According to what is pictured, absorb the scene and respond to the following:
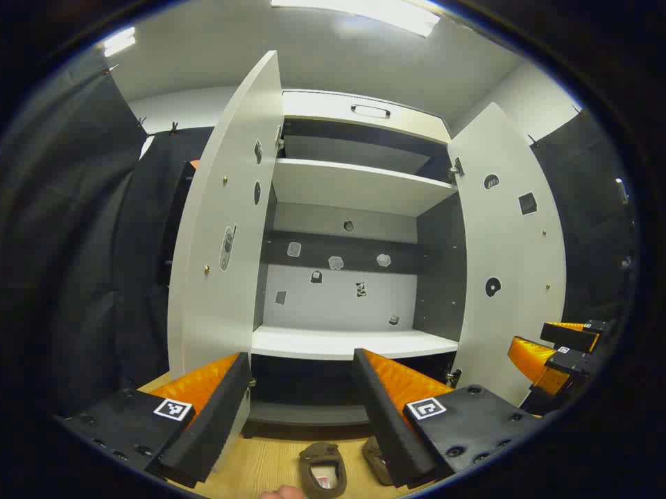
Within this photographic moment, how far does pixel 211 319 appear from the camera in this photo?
0.573ft

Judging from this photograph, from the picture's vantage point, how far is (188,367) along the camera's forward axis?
0.385ft

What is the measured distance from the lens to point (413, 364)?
593 mm

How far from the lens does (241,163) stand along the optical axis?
233 mm

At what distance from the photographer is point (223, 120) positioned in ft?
0.59

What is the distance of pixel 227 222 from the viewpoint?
21.2cm

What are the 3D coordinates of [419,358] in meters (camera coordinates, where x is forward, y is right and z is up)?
(0.578, 0.282, -0.377)

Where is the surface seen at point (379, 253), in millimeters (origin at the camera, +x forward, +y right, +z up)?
(754, 162, -14)

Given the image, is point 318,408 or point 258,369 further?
point 258,369

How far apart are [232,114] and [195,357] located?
0.916 ft

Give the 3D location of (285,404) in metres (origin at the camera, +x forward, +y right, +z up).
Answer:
(0.396, -0.095, -0.417)

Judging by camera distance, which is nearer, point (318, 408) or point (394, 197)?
point (318, 408)

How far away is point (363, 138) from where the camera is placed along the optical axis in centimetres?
60.0

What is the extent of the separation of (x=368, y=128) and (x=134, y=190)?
3.310 ft

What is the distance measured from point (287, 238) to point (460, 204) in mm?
537

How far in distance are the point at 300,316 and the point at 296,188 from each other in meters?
0.46

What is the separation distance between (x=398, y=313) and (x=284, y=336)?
42.8cm

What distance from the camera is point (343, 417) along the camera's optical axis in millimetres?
356

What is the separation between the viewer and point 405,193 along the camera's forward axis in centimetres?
60.2

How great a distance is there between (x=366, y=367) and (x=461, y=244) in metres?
0.50

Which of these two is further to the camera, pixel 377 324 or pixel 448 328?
pixel 377 324
